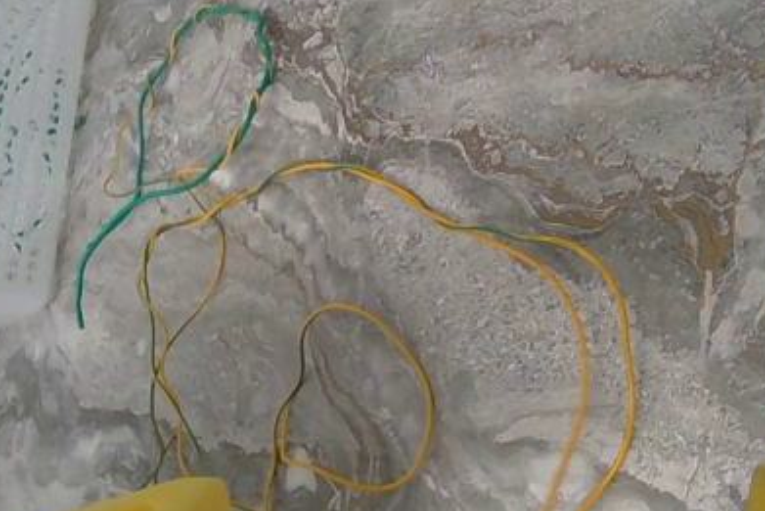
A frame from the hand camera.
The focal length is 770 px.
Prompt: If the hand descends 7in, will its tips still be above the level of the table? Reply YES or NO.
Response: NO

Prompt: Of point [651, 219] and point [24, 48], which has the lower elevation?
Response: Point [651, 219] is lower.

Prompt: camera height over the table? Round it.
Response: It's 8in up.

